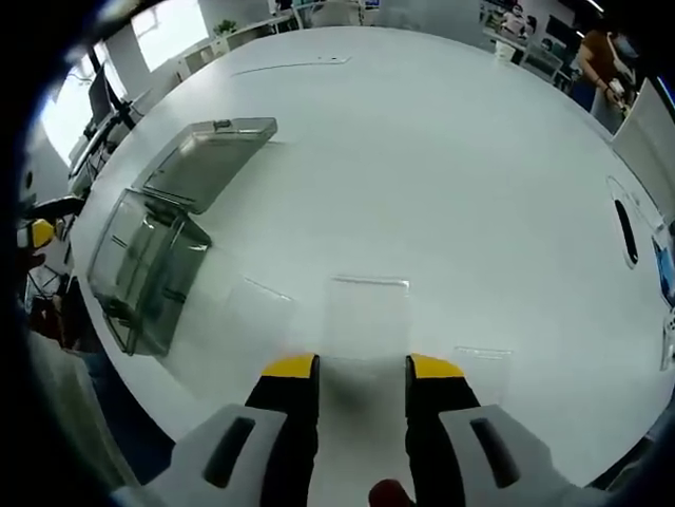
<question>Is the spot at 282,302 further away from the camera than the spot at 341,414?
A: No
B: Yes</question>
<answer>B</answer>
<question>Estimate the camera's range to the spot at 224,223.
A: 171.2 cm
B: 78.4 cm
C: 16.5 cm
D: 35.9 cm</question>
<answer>C</answer>
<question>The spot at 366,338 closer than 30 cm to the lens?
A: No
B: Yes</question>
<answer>B</answer>
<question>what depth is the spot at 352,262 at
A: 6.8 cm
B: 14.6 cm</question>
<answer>B</answer>
